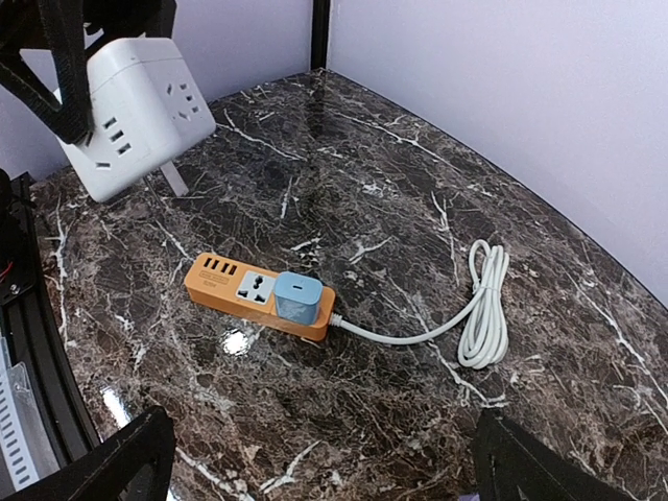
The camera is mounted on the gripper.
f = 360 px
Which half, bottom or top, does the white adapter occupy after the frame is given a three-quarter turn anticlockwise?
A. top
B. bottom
A.
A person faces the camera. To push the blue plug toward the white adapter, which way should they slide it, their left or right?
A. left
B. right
B.
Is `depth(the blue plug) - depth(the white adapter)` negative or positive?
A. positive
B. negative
A.
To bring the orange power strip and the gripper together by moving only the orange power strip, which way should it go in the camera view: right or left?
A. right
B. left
A.
